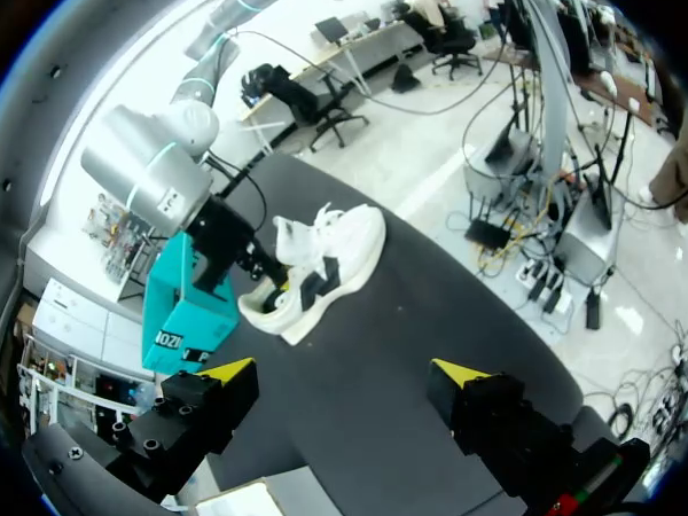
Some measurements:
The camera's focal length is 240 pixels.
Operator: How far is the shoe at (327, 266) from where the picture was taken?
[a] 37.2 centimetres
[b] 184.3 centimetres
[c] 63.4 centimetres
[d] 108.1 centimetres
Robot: a
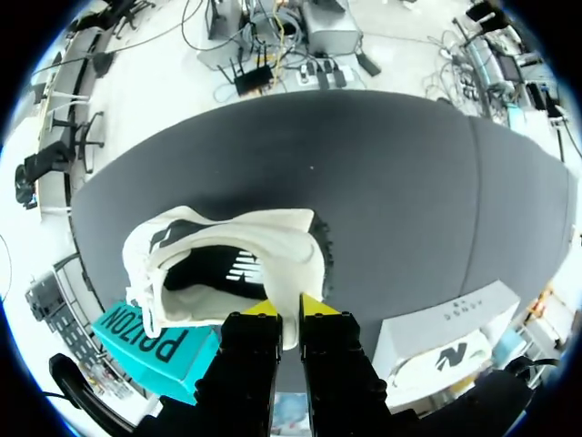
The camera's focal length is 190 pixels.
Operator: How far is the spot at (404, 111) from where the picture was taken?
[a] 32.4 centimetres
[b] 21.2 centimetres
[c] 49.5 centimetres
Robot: b
